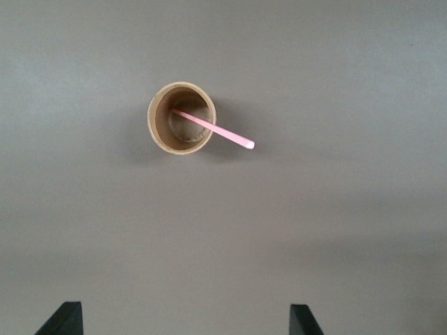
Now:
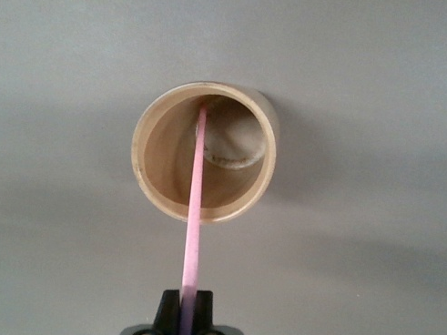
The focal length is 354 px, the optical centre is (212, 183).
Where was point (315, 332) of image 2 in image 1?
[278, 218]
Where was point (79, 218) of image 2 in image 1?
[111, 175]
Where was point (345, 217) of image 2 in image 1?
[280, 137]
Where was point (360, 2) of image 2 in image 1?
[262, 16]
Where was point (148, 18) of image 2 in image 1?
[145, 38]
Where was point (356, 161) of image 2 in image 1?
[279, 102]
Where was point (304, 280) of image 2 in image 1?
[264, 183]
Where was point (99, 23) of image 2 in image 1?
[114, 45]
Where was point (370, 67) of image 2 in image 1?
[275, 49]
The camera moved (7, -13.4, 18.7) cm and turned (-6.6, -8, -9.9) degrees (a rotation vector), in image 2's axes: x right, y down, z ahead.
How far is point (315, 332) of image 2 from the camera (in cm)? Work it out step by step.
Match in image 1: (278, 218)
Lens distortion: small
Without the rotation = (278, 218) rotated by (6.6, 8, 9.9) degrees = (326, 193)
Parallax in y = 193 - 332 = -139 px
Pixels from centre = 193 - 183 = 10 px
Depth = (focal length * move down - pixels from centre * move ahead) / parallax = (354 * (-13.4) - 10 * 18.7) / (-139) = (-4743.6 - 187) / (-139) = -4930.6 / (-139) = 35.5 cm
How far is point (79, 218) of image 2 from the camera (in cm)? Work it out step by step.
Match in image 1: (111, 175)
Lens distortion: small
Without the rotation = (111, 175) rotated by (6.6, 8, 9.9) degrees = (168, 122)
Parallax in y = 122 - 218 = -96 px
Pixels from centre = 122 - 183 = -61 px
Depth = (focal length * move down - pixels from centre * move ahead) / parallax = (354 * (-13.4) - (-61) * 18.7) / (-96) = (-4743.6 - (-1140.7)) / (-96) = -3602.9 / (-96) = 37.5 cm
